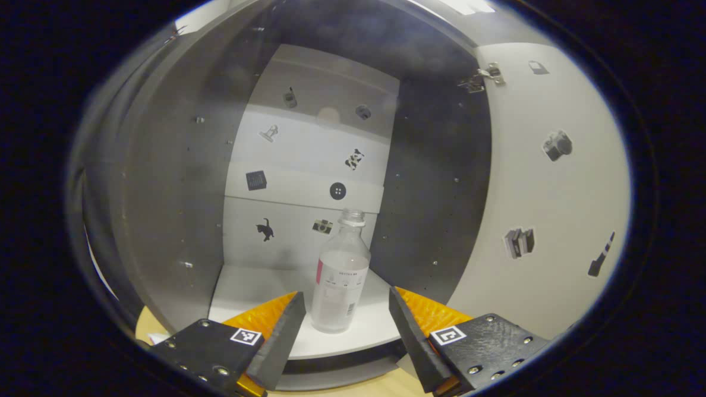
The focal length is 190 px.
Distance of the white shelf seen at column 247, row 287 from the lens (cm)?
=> 29.2 cm.
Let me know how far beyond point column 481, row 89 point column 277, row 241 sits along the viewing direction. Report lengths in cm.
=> 17.5 cm.
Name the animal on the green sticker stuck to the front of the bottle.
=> There's no green sticker; the label is pink and white.
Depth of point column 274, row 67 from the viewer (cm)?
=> 33.1 cm.
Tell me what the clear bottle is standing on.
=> The clear bottle is standing on the white bottom of the cabinet.
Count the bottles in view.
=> One bottle.
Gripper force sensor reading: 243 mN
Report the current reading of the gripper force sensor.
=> The gripper force sensor reads 243 mN.
